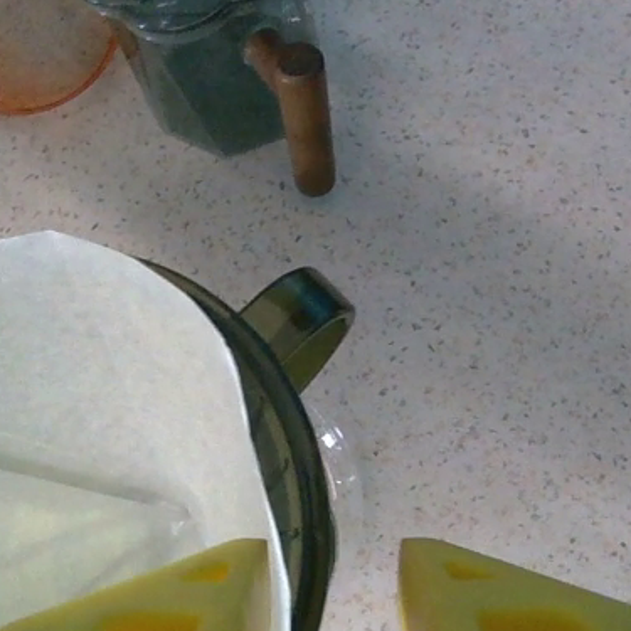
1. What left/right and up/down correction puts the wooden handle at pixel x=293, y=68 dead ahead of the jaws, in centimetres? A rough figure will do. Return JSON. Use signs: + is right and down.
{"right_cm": -1, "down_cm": -5}
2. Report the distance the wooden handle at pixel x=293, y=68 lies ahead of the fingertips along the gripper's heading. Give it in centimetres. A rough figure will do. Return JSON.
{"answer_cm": 19}
